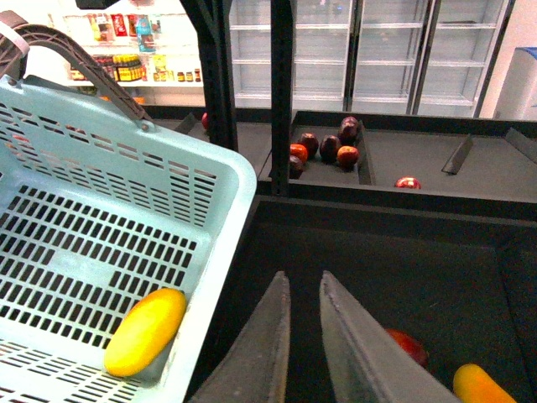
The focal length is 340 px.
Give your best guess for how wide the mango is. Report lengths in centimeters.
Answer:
5.9 cm
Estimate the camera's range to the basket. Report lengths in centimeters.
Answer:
37.0 cm
